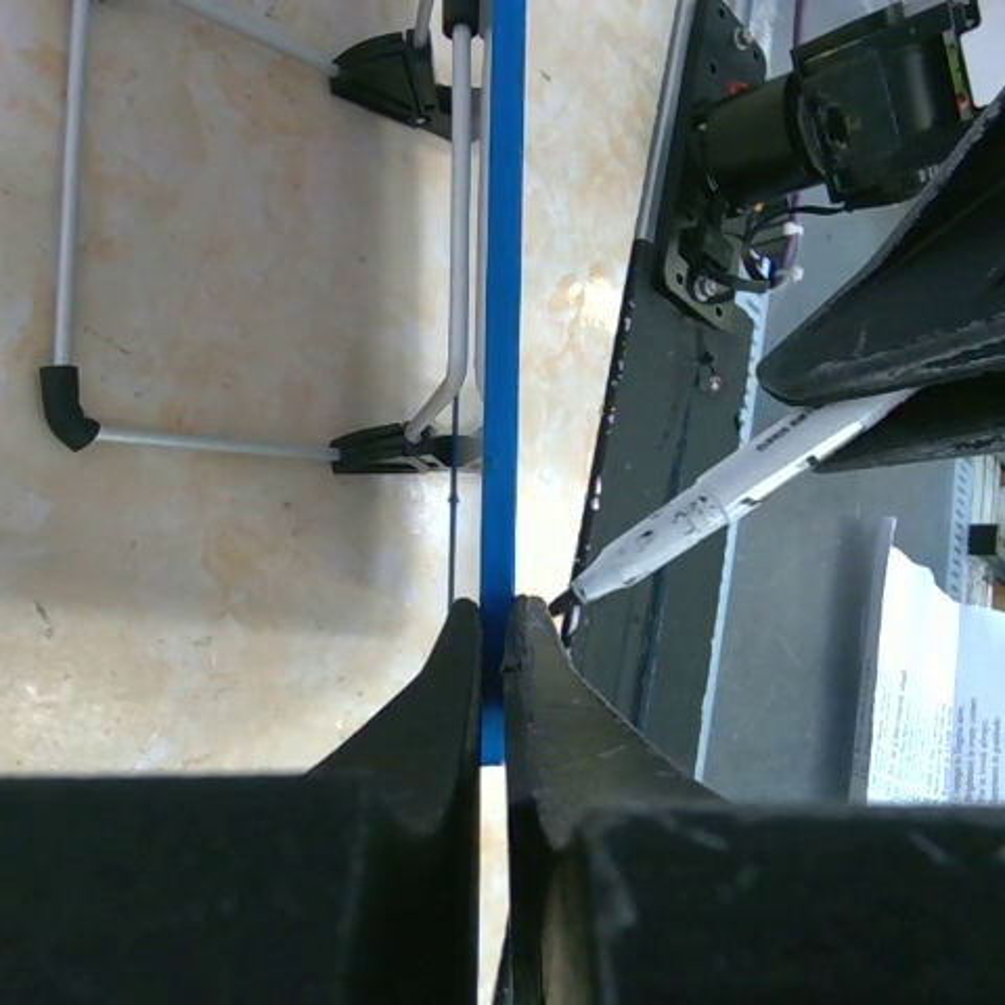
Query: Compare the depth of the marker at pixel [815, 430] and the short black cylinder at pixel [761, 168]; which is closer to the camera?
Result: The marker sits closer.
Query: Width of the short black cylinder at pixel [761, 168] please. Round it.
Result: Something like 6 centimetres.
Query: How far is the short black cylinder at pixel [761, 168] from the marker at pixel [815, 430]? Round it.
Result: Somewhere around 38 centimetres.
